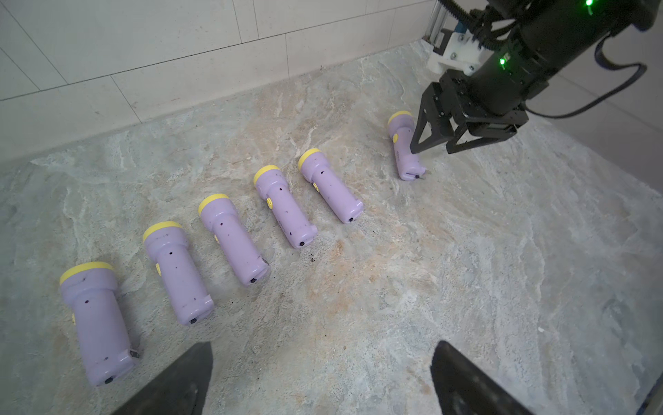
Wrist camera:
lateral correction for the purple flashlight @ (164, 238): left
the purple flashlight @ (164, 238) approach depth from fingertips (inches): 6.9
